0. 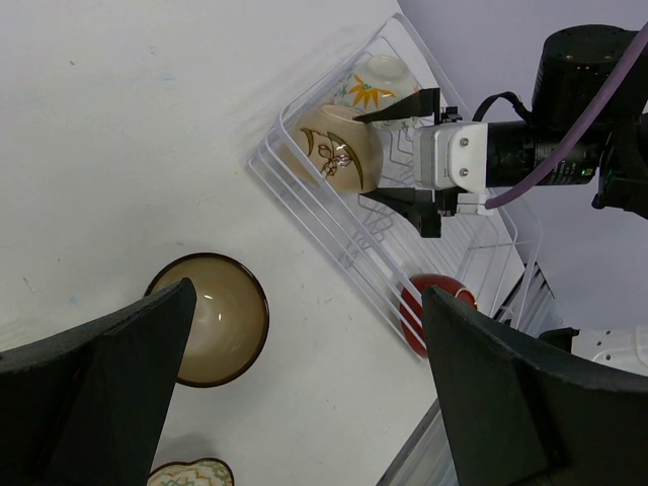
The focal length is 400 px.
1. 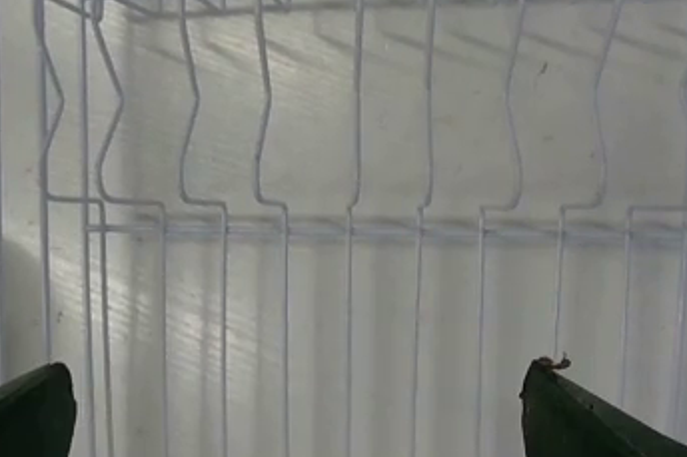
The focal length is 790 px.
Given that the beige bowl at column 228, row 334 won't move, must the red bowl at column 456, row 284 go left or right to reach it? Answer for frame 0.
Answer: Left
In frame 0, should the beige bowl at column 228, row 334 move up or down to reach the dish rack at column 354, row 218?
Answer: Up
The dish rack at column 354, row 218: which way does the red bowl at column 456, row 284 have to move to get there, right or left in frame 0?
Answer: Left
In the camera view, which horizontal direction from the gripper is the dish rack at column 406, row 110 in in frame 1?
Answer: Right
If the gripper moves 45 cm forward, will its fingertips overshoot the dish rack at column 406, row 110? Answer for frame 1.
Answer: Yes
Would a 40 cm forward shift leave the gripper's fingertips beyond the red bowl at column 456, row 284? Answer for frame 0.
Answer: Yes
